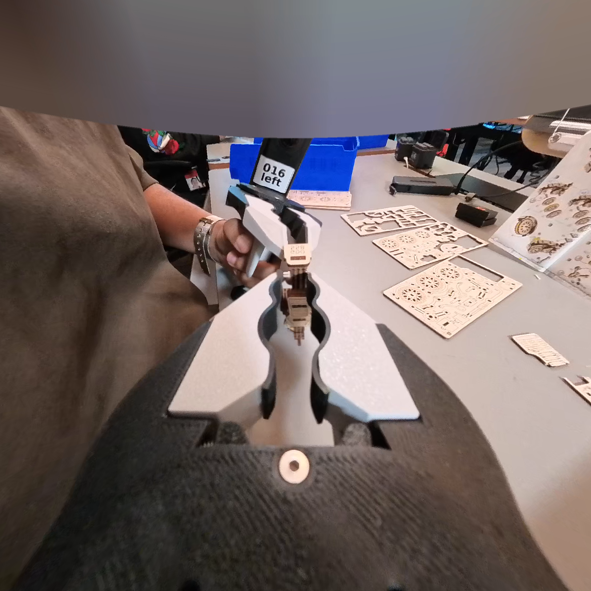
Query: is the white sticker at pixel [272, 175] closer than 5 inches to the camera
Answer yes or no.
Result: no
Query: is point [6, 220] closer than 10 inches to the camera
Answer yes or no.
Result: yes
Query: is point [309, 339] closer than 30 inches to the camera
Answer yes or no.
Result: yes
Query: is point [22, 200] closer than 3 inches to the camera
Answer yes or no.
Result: no
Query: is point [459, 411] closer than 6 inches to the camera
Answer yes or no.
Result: yes
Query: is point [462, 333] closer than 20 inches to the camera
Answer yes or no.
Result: yes
